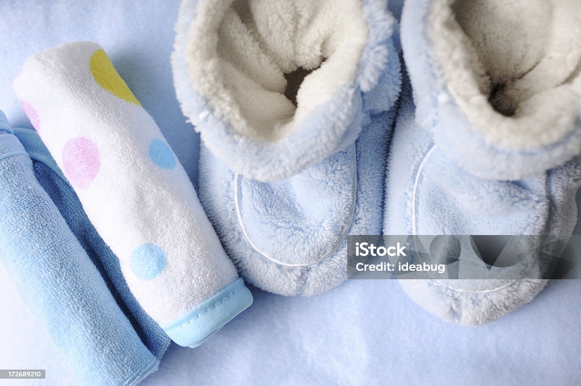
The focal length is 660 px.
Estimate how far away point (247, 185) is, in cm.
23.7
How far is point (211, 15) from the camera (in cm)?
20.3
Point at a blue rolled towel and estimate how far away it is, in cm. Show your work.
Position in the image: (91, 240)
Endpoints: (18, 127), (161, 356)
Size in pixels = √((161 − 18)² + (356 − 127)²) = 270 px
True size ≈ 10.3 cm
Distance = focal length × true size ÷ size in pixels = 660 × 10.3 ÷ 270 = 25.2 cm
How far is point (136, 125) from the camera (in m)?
0.237
